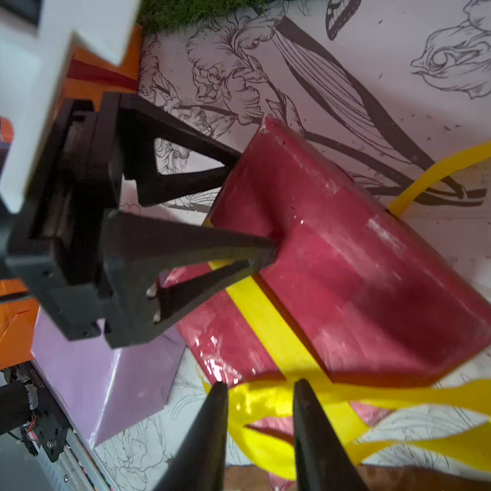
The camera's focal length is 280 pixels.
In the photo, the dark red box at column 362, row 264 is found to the right of the gripper.
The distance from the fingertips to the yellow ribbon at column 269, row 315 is 5.0 centimeters.
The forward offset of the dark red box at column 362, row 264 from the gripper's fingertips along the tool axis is 4.2 centimeters.
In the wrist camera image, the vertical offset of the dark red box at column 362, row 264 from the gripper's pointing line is 2.5 centimeters up.
